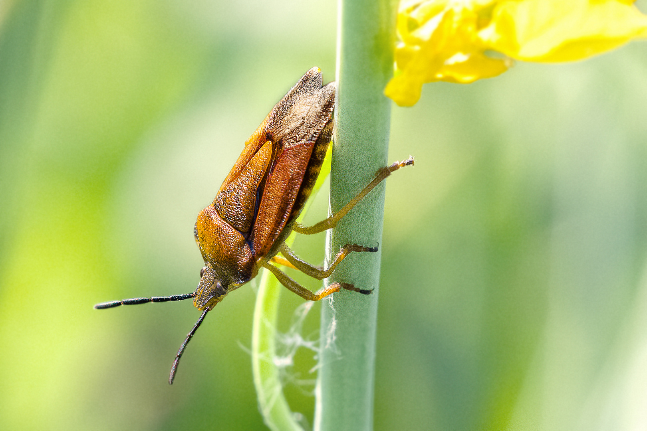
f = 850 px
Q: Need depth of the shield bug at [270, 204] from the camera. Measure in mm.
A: around 37 mm
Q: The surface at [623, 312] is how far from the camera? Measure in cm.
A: around 3.7 cm
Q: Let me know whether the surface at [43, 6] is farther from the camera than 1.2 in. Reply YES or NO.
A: YES
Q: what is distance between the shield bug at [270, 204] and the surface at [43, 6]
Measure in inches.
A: around 0.7 in
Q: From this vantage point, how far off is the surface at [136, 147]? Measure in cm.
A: around 4.7 cm
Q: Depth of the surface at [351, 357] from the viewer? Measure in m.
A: around 0.029 m
